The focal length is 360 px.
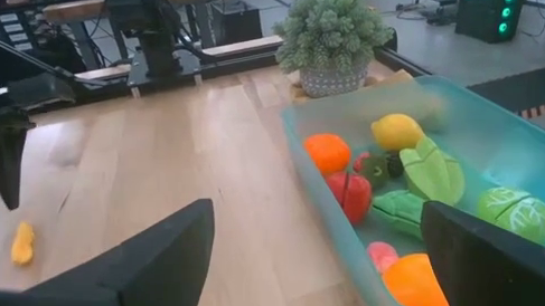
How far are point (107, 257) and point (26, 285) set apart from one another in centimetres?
30.8

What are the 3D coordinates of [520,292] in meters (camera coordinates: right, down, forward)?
(0.047, 0.026, 0.066)

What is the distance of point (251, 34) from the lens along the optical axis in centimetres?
252.0

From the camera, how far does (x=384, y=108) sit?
15.92 inches

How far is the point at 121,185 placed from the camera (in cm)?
41.5

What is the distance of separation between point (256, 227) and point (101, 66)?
1980 millimetres

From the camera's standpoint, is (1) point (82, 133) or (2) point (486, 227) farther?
(1) point (82, 133)

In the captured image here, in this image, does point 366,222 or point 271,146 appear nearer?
point 366,222

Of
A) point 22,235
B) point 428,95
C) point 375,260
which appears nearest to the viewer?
point 375,260

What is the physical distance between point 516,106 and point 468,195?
7.672 feet

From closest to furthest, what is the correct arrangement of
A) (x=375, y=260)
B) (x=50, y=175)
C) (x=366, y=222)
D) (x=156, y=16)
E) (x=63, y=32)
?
(x=375, y=260), (x=366, y=222), (x=50, y=175), (x=156, y=16), (x=63, y=32)

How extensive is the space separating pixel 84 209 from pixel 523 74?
306.4cm

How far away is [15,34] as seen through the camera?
1.755 m

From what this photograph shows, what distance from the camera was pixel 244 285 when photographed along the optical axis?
0.921ft

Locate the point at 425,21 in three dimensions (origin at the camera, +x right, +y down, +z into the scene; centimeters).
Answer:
(173.4, -148.4, 402.8)

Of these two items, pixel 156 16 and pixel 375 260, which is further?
pixel 156 16

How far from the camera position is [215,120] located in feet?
1.728

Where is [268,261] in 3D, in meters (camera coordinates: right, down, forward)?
(-0.003, 0.090, 0.297)

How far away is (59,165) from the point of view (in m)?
0.469

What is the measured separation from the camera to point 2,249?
35.0cm

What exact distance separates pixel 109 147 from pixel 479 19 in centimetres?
379.8

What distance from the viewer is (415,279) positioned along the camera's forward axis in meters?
0.210

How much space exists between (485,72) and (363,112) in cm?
285.6
